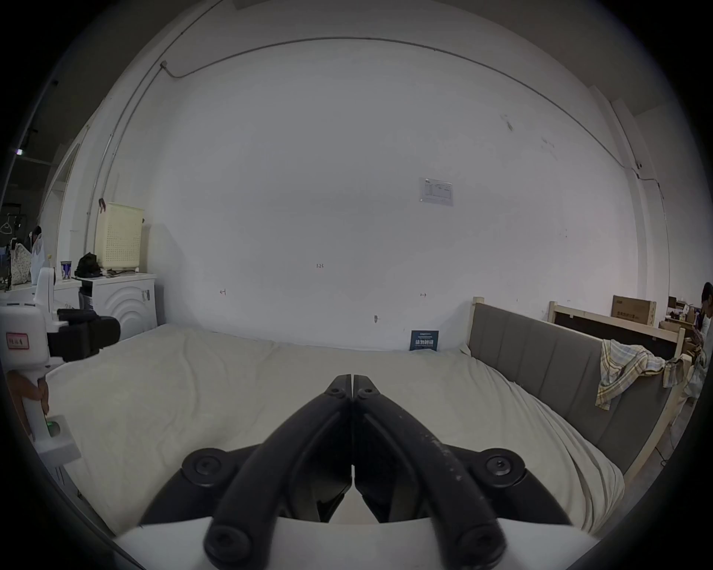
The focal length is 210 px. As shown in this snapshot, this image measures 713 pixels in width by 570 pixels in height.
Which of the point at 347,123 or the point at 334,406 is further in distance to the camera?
the point at 347,123

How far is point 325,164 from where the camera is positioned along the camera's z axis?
1134 millimetres

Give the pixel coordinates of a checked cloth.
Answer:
(626, 366)

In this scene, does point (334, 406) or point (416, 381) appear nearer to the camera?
point (334, 406)

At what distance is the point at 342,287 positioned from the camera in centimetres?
118.6

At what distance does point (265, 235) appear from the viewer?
116.2 centimetres

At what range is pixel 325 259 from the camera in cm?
117.6

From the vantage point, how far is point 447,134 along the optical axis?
1.121 metres

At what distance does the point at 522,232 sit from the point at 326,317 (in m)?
1.473

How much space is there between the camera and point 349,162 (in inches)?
44.71

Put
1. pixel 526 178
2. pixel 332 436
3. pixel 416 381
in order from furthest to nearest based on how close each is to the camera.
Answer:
pixel 526 178, pixel 416 381, pixel 332 436

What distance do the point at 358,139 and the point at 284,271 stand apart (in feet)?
3.095

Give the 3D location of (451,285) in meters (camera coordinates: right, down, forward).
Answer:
(0.575, 0.002, 1.196)

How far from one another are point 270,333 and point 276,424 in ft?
2.572

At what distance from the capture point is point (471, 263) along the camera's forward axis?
1189mm

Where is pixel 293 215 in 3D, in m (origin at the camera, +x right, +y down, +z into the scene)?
(-0.373, -0.409, 1.156)

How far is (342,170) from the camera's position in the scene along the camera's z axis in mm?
1139

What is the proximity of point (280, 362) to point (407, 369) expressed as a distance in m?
0.592
